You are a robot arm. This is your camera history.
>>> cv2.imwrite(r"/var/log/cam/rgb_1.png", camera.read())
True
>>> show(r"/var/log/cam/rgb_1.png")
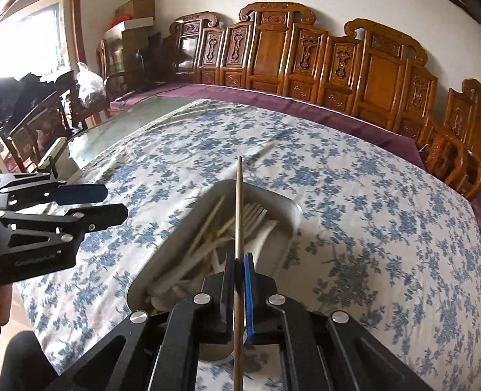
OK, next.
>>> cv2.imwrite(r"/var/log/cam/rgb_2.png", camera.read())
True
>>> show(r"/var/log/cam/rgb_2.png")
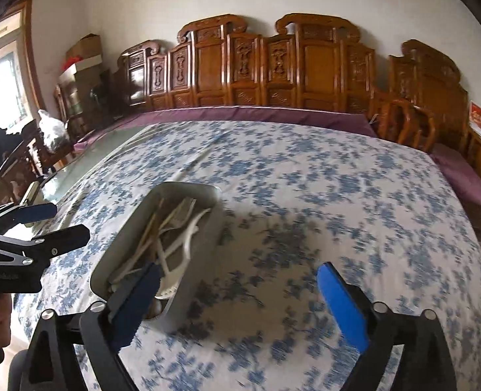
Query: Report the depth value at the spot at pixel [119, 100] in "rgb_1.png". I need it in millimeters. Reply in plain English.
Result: The range from the camera to the spot at pixel [119, 100] in "rgb_1.png" is 1180 mm.
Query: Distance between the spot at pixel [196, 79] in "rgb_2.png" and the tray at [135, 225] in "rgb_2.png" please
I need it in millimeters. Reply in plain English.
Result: Between the spot at pixel [196, 79] in "rgb_2.png" and the tray at [135, 225] in "rgb_2.png", the distance is 1301 mm.
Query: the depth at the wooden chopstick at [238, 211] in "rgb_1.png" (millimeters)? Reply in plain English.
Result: The camera depth at the wooden chopstick at [238, 211] in "rgb_1.png" is 148 mm.
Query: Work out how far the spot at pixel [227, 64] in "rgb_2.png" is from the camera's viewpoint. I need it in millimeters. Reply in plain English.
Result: From where the picture was taken, the spot at pixel [227, 64] in "rgb_2.png" is about 1122 mm away.
